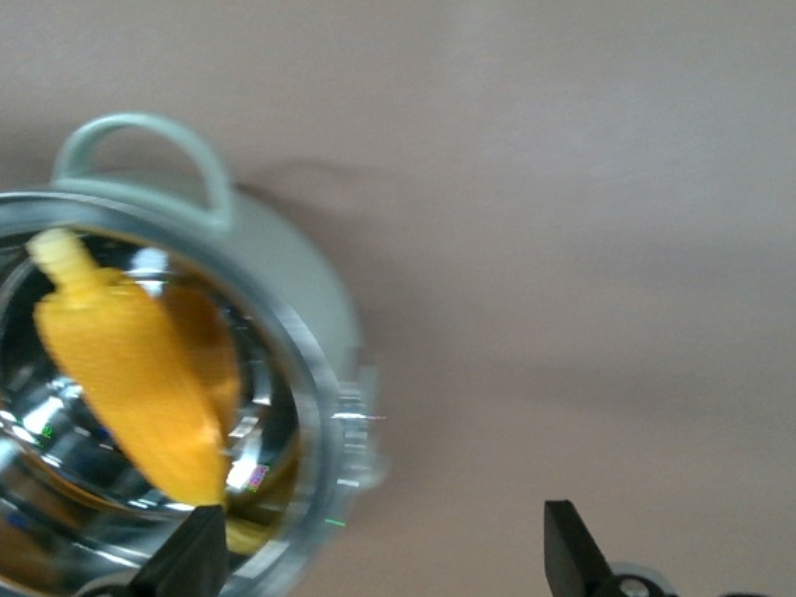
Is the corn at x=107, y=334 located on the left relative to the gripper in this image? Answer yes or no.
yes
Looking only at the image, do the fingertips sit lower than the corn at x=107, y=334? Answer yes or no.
Yes.
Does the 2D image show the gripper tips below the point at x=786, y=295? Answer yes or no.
Yes.
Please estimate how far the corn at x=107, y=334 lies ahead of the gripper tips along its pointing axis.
Still 108 mm.
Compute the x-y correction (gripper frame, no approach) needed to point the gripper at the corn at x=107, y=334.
The gripper should go 144 mm left and 37 mm up.
